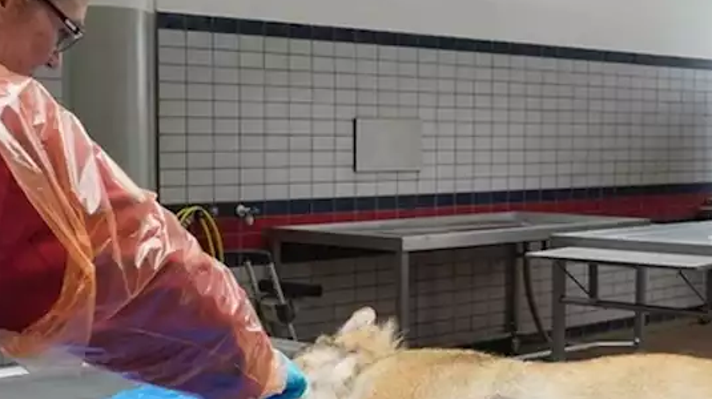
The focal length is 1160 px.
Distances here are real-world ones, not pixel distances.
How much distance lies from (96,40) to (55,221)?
338 cm

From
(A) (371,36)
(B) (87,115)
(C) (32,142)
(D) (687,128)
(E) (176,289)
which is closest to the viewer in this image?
(C) (32,142)

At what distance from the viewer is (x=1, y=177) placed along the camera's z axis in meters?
1.13

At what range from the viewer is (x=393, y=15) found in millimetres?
5999

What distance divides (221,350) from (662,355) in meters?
0.84

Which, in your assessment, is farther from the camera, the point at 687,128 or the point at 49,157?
the point at 687,128

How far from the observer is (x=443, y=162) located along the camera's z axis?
20.7 ft

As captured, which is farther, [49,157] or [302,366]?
[302,366]

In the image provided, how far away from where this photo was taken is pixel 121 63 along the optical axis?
4.42 metres

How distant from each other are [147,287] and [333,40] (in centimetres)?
440

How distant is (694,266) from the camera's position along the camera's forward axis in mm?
4342

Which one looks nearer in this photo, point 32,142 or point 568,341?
point 32,142

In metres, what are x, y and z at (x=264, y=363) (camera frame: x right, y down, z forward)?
(-0.13, 0.22, 1.57)

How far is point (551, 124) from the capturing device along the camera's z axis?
6966mm

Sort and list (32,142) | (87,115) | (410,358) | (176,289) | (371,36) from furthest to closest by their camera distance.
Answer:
1. (371,36)
2. (87,115)
3. (410,358)
4. (176,289)
5. (32,142)

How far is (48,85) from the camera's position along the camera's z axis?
4503mm

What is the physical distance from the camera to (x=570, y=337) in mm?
7045

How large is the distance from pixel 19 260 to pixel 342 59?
15.3 feet

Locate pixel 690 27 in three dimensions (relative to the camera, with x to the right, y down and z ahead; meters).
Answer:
(2.21, -1.13, 7.99)

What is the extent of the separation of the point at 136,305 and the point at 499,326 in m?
5.45

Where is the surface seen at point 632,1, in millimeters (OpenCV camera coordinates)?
(1719, -1222, 7485)

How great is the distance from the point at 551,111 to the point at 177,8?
272 centimetres

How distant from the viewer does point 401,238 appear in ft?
16.3
